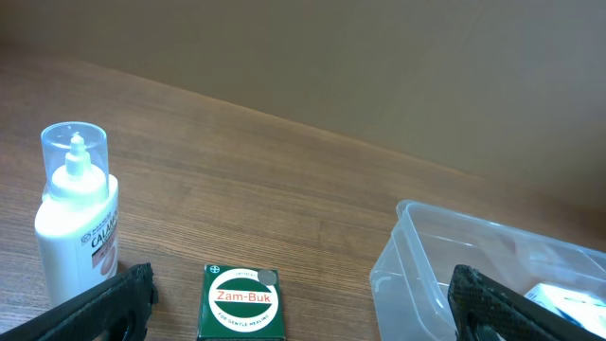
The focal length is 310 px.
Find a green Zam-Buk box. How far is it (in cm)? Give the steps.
Location: (240, 306)
Edges: (201, 303), (281, 303)
Size in pixels = 281 - 201 = 80 px
Real size ≈ 6.3 cm
Depth = focal length × real size / size in pixels = 310 × 6.3 / 80 = 24.4 cm
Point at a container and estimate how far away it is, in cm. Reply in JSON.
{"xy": [440, 240], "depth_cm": 31.8}
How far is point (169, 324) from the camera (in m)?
0.234
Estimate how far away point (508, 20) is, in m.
0.509
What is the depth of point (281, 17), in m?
0.514
